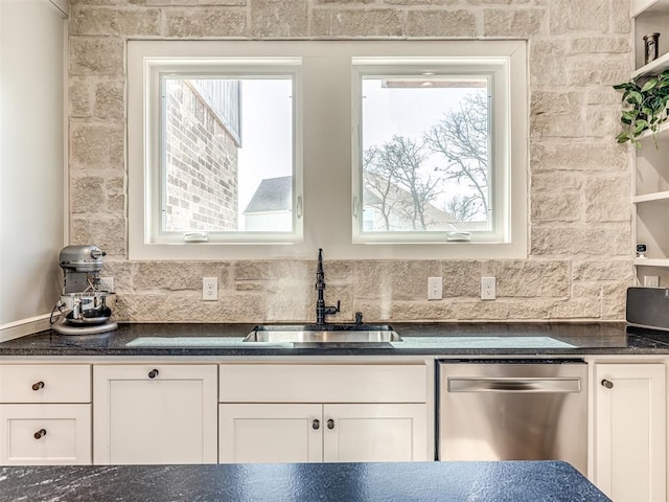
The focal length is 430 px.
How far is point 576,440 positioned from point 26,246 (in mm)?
2560

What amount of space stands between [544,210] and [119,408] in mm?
2247

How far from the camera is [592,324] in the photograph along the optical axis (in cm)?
226

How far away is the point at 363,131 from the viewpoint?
2.43m

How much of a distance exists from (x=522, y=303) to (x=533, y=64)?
1291 mm

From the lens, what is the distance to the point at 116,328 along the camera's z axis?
2150 mm

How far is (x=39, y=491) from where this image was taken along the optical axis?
0.68m

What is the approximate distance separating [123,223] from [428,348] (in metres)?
1.71

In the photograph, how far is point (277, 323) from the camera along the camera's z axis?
2314mm

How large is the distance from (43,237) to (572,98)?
284 cm

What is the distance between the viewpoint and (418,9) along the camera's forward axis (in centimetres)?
232

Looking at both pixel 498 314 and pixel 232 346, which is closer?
pixel 232 346

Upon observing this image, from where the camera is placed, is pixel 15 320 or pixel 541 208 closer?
pixel 15 320

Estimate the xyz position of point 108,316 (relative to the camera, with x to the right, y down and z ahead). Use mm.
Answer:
(-1118, 323, 2143)

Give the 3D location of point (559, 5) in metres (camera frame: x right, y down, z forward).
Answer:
(1.21, -1.32, 2.33)

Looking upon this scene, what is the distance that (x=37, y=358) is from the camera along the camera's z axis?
173cm

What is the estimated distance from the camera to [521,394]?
5.61 feet

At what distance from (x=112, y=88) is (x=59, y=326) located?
1266 mm

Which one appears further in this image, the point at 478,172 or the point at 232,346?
the point at 478,172

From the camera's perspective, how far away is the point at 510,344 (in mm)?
1776

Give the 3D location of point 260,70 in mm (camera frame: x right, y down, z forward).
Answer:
(-412, -1007, 2422)
